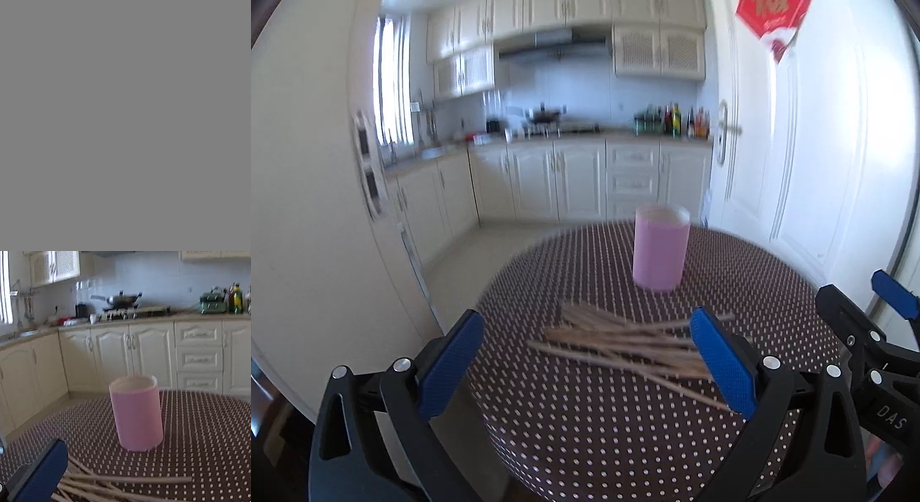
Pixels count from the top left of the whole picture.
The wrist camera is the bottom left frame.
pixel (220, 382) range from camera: 1870 mm
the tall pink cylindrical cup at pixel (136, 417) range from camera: 354 mm
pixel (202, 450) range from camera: 353 mm
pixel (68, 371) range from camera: 2446 mm
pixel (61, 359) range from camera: 2385 mm
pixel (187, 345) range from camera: 1875 mm
